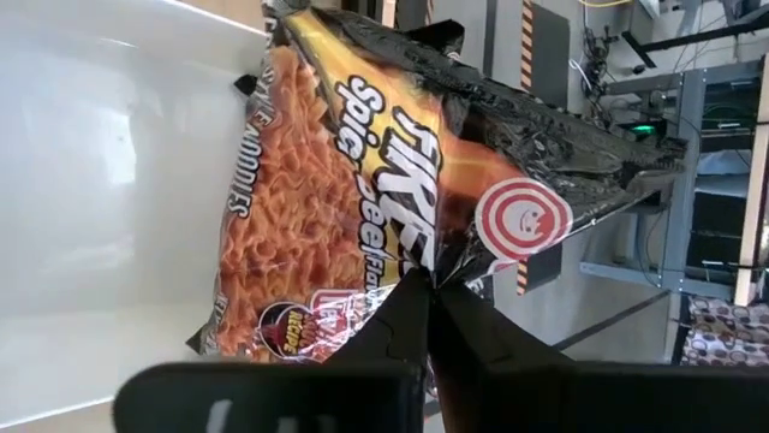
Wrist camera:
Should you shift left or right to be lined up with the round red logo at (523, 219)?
Right
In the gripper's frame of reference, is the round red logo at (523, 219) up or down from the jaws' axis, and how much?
Up 22 millimeters
